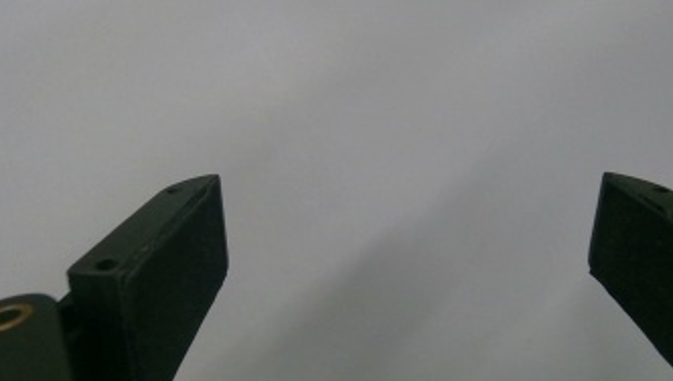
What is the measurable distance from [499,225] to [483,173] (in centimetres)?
2.1

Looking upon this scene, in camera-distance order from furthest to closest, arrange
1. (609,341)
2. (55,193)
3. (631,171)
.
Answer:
(55,193), (631,171), (609,341)

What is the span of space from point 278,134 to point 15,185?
107 mm

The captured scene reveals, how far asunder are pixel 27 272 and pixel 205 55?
0.112 meters

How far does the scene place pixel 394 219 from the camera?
0.156 m

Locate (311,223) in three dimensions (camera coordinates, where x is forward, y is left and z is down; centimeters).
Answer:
(15.9, 0.9, 1.2)

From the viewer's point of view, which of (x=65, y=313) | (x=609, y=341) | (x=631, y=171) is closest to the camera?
(x=65, y=313)

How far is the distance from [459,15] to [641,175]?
104mm

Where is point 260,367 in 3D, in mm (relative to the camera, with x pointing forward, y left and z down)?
(139, 23, 54)

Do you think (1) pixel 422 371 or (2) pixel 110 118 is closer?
(1) pixel 422 371

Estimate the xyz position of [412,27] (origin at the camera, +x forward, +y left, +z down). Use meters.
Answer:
(0.198, -0.035, -0.076)

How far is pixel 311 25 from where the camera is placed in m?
0.206

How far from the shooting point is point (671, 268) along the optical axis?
0.073m

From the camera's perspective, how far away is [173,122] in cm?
18.8

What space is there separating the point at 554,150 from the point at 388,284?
0.081m

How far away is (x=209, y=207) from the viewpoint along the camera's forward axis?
0.091 meters

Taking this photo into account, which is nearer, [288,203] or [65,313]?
[65,313]

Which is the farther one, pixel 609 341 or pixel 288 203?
pixel 288 203

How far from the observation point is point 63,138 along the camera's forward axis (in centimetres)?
19.0

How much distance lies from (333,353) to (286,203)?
2.17 inches

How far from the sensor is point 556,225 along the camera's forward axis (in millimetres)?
148

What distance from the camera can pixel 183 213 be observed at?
8.2 centimetres

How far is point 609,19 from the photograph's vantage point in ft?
0.617
